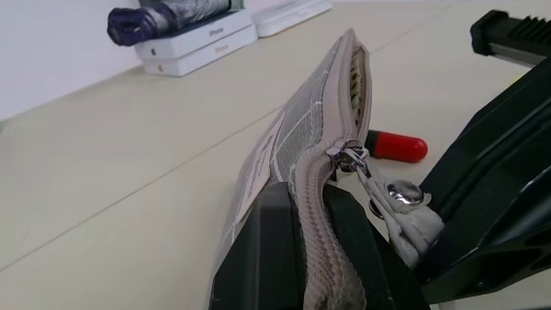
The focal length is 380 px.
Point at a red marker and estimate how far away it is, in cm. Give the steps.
Position in the image: (384, 145)
Opposite edges: (394, 159), (398, 134)
Size in the image = √((398 − 394)² + (159 − 134)²) = 25 px
Actual size ≈ 1.7 cm
Depth = focal length × actual size ÷ size in the image = 380 × 1.7 ÷ 25 = 25.8 cm
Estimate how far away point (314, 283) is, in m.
0.06
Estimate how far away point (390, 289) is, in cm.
6.1
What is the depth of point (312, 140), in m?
0.10
